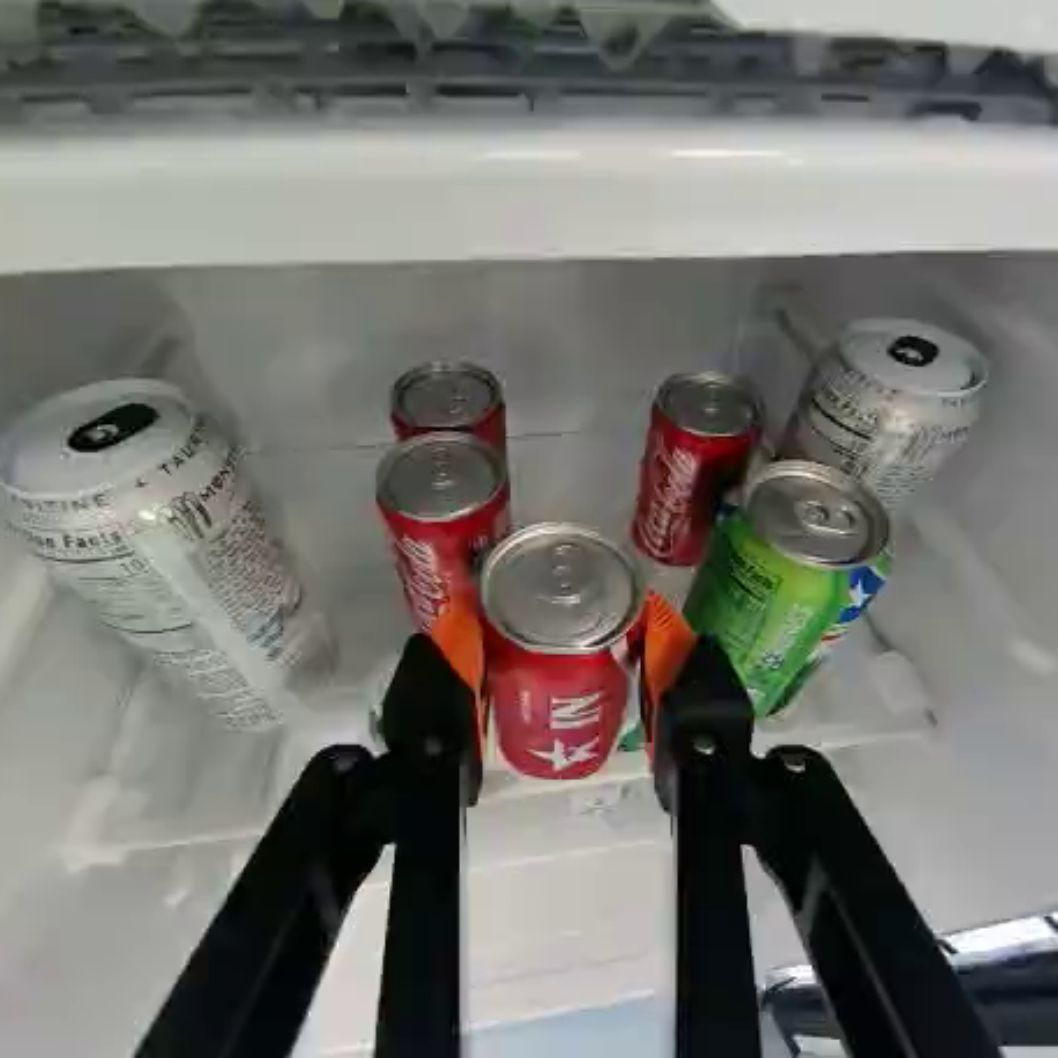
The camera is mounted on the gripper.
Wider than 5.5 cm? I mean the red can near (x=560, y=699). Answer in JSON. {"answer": false}
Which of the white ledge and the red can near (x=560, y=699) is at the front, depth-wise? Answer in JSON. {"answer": "white ledge"}
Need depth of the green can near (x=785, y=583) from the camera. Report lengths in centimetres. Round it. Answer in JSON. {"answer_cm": 20}
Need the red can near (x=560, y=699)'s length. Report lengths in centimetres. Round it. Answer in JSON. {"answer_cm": 8}
